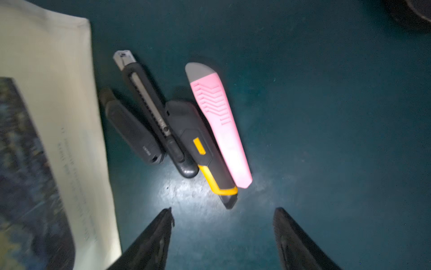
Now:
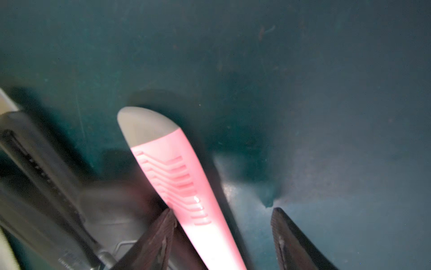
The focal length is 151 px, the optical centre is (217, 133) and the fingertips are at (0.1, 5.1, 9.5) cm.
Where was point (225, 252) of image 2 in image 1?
[235, 140]
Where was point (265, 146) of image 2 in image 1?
[258, 87]
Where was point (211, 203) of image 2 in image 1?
[230, 112]
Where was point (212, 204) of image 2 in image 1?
[230, 113]
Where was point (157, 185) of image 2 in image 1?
[203, 103]
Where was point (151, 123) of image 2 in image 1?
[205, 68]
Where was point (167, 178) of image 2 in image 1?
[210, 97]
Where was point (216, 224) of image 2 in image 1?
[231, 124]
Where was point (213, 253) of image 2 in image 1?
[229, 140]
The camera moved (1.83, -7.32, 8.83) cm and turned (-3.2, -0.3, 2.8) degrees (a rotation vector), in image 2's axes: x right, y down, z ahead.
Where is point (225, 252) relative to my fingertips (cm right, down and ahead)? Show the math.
Match in image 1: (235, 140)
Lens distortion: small
Without the rotation = (235, 140) rotated by (3.2, 0.3, -2.8) degrees = (236, 131)
Parallax in y = 131 - 252 = -121 px
Pixels from centre = 131 - 133 = -2 px
Depth = (focal length · move down - pixels from centre · move ahead) / parallax = (151 · (-7.32) - (-2) · 8.83) / (-121) = (-1105.32 - (-17.66)) / (-121) = -1087.66 / (-121) = 9.0 cm
Right of the camera ≈ 0.5 cm
Down from the camera ≈ 6.6 cm
From the fingertips = (right, down, depth) - fingertips = (0.5, 6.6, 9.0) - (0.1, 5.1, 9.5) = (0.4, 1.5, -0.5) cm
Would the fingertips close on that exact spot? maybe
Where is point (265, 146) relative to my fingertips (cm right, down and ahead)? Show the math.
Match in image 1: (258, 87)
Lens distortion: small, but non-square pixels can throw off triangulation
Depth by eye ≈ 9.4 cm
Right of the camera = (x - centre x) · depth / focal length = (265 - 217) · 9.4 / 151 = 3.0 cm
Down from the camera = (y - centre y) · depth / focal length = (146 - 133) · 9.4 / 151 = 0.8 cm
From the fingertips = (right, down, depth) - fingertips = (3.0, 0.8, 9.4) - (0.1, 5.1, 9.5) = (2.9, -4.3, -0.1) cm
Would the fingertips close on that exact spot? no
